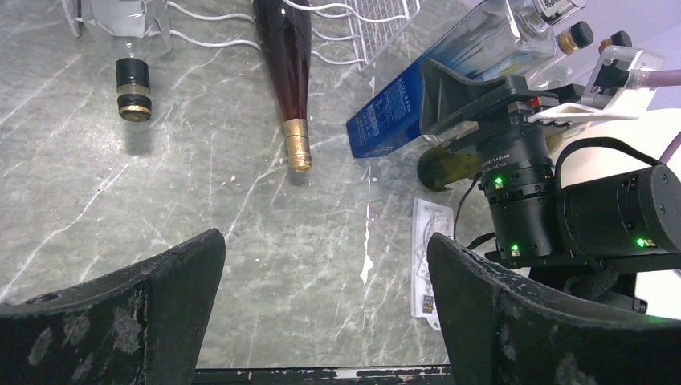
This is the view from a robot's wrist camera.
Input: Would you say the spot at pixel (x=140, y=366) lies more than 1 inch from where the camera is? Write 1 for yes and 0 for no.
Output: 1
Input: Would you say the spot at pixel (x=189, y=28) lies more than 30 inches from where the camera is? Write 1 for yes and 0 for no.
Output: 0
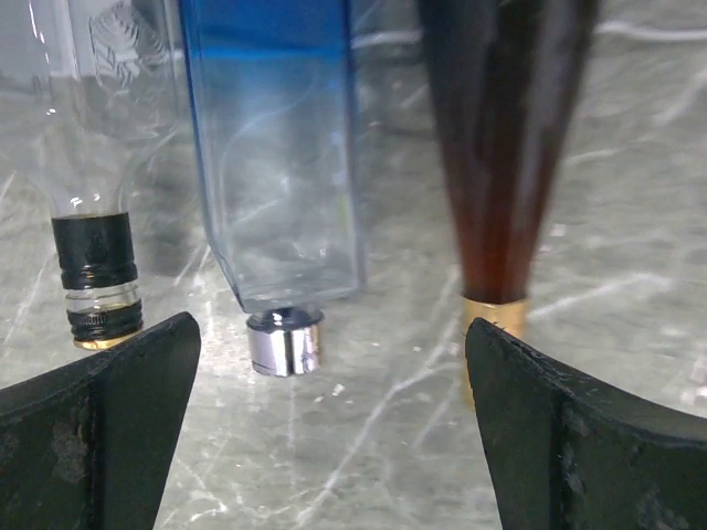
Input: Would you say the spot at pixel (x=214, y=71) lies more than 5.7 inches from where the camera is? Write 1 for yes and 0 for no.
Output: 1
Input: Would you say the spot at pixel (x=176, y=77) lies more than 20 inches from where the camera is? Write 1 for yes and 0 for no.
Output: 0
